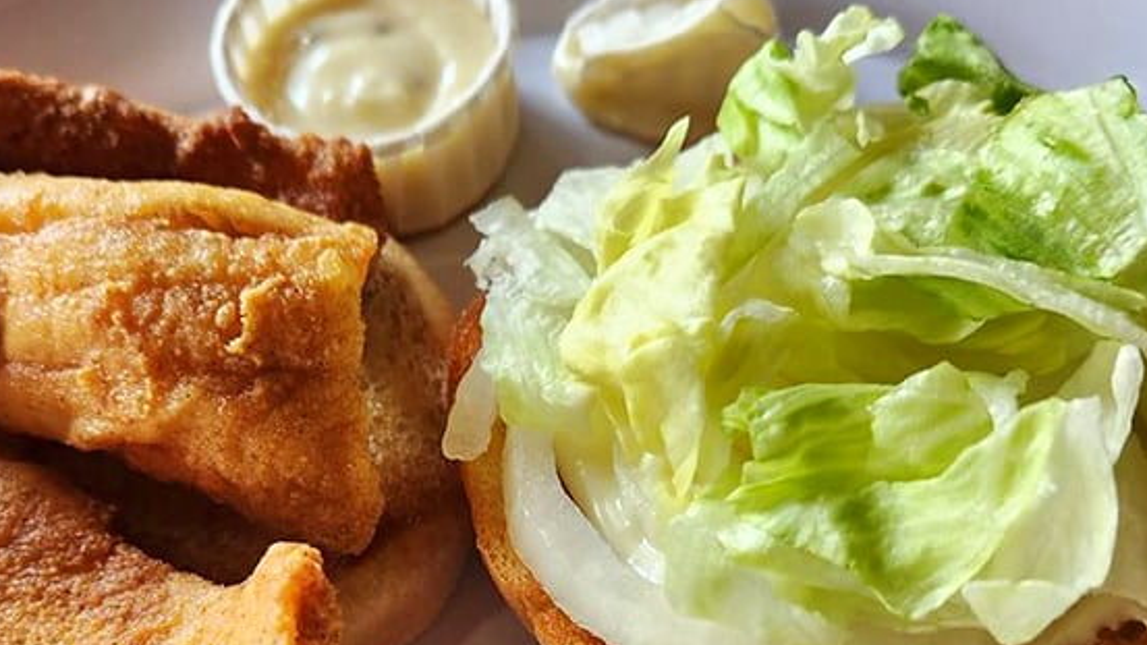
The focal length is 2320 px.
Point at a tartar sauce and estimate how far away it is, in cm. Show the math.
Position in the image: (370, 59)
Opposite edges: (249, 81), (494, 36)
Span in pixels = √((494 - 249)² + (81 - 36)²) = 249 px
Real span ≈ 4.4 cm
Distance = focal length × real span / span in pixels = 2320 × 4.4 / 249 = 41.0 cm
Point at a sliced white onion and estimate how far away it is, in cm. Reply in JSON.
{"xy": [712, 639], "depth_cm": 30.2}
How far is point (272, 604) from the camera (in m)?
0.29
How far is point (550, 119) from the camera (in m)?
0.41
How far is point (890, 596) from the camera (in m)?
0.29
